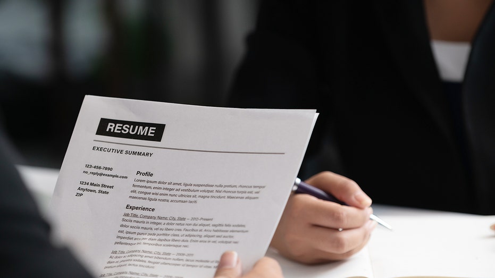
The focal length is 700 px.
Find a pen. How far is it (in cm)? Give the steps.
Position in the image: (327, 198)
Opposite edges: (294, 183), (391, 226)
Size in the image = √((391 − 294)² + (226 − 183)²) = 106 px
True size ≈ 12.3 cm
Depth = focal length × true size / size in the image = 700 × 12.3 / 106 = 81.2 cm
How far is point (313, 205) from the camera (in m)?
0.799
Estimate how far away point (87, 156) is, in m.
0.743
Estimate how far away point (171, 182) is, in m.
0.713
